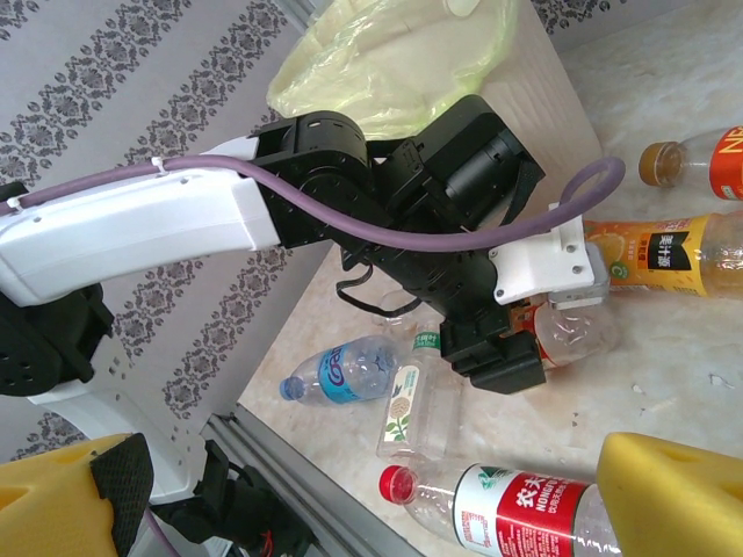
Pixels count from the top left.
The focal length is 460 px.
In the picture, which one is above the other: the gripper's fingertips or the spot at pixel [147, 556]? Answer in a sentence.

The gripper's fingertips appear above the spot at pixel [147, 556] in the picture.

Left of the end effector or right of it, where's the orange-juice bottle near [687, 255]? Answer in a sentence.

Aligning the TCP with the orange-juice bottle near [687, 255] requires a shift to the right.

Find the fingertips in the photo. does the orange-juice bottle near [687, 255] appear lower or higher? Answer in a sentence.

The orange-juice bottle near [687, 255] is higher in the photo.

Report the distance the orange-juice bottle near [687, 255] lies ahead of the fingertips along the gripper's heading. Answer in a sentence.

Looking down the gripper's axis, the fingertips are behind the orange-juice bottle near [687, 255] by 229 mm.

